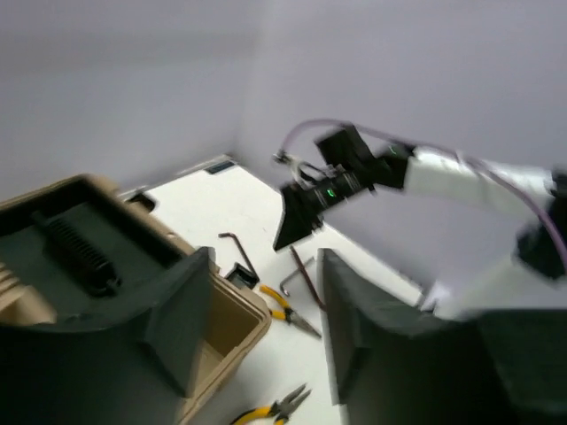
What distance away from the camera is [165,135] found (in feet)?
2.973

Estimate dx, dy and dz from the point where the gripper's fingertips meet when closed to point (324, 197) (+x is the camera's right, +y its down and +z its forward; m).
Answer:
(0.086, -0.048, 0.435)

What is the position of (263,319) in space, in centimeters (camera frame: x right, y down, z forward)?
(-1.9, 15.0, 50.5)

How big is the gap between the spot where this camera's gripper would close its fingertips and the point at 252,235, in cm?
74.0

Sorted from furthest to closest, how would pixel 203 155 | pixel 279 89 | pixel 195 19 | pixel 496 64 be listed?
pixel 203 155
pixel 279 89
pixel 195 19
pixel 496 64

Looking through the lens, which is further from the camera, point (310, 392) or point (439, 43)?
point (439, 43)

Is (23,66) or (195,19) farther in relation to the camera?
(195,19)

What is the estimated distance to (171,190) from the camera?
936 millimetres

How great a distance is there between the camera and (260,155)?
3.687 ft

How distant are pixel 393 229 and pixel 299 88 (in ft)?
1.516

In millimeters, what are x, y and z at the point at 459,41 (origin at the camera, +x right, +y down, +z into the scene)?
(371, -355, 699)

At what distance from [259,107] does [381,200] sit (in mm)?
458

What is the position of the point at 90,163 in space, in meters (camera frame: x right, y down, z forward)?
(-0.419, -0.118, 0.777)

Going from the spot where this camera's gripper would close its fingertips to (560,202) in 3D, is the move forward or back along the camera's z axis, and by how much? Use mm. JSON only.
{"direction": "forward", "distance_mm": 272}

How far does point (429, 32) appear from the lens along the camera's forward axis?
0.723 metres

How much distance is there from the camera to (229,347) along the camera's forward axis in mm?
585

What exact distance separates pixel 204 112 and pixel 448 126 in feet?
2.056

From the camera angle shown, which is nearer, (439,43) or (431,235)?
(439,43)

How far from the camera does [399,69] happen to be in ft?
2.579

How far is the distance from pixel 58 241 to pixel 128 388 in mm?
548

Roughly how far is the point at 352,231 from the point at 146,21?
2.397 ft

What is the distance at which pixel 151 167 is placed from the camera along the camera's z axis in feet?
3.064

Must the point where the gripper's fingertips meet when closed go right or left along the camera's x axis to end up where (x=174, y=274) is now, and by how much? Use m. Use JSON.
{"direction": "left", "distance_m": 0.027}

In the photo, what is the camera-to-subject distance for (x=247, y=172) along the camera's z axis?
43.51 inches

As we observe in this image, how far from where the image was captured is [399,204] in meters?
0.908

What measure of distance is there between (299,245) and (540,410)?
0.875 metres

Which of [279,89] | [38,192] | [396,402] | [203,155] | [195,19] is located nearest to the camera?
[396,402]
